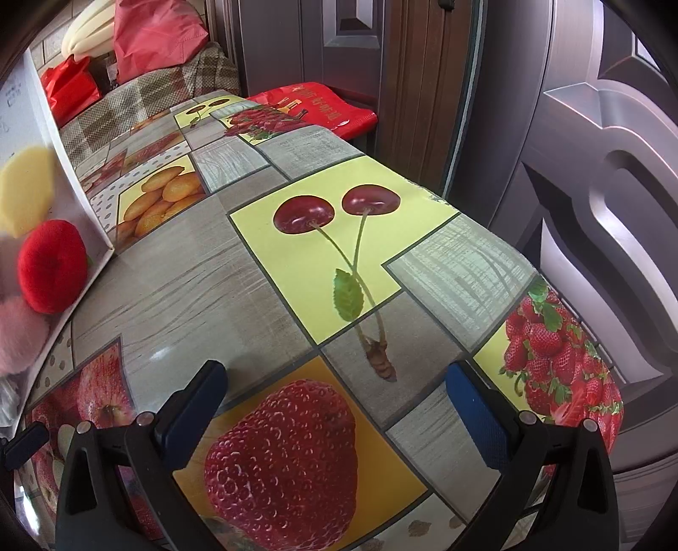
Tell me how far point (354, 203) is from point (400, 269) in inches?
2.37

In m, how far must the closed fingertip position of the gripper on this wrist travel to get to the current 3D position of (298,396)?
0.033

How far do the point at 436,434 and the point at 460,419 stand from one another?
0.042 feet

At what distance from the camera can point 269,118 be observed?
269 mm

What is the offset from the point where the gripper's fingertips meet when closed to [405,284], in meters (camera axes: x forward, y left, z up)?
(0.002, -0.034, 0.038)

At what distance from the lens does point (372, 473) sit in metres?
0.085

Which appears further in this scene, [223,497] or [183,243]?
[183,243]

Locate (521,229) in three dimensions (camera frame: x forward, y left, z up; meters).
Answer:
(0.340, -0.302, 0.095)

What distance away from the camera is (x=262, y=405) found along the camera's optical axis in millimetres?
100

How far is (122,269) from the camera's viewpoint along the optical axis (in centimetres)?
14.8

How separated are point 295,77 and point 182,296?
0.741m

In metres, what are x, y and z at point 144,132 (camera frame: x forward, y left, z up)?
(0.323, 0.357, 0.288)

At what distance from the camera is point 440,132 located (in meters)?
0.251

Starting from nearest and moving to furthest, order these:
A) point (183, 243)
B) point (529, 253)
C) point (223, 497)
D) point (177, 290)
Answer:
point (223, 497), point (177, 290), point (183, 243), point (529, 253)

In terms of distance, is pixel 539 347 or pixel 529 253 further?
pixel 529 253

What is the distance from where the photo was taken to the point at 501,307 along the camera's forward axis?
0.119 meters

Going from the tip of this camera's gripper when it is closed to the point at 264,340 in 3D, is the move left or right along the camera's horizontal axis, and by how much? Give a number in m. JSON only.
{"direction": "left", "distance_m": 0.034}

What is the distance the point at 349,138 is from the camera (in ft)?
1.567

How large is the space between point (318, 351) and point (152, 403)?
0.090 metres

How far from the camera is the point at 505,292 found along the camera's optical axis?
12.2 centimetres

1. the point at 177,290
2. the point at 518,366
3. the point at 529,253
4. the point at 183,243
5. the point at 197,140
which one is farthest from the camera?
the point at 529,253

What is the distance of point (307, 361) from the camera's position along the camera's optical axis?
0.111 meters

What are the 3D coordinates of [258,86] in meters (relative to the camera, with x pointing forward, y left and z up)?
(0.541, 0.214, 0.553)

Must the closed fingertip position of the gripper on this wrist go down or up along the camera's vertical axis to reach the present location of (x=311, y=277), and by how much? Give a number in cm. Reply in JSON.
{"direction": "up", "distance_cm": 4.2}

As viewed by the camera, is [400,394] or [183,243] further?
[183,243]

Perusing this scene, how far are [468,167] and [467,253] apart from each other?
0.307m

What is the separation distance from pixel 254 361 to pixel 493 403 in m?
0.099
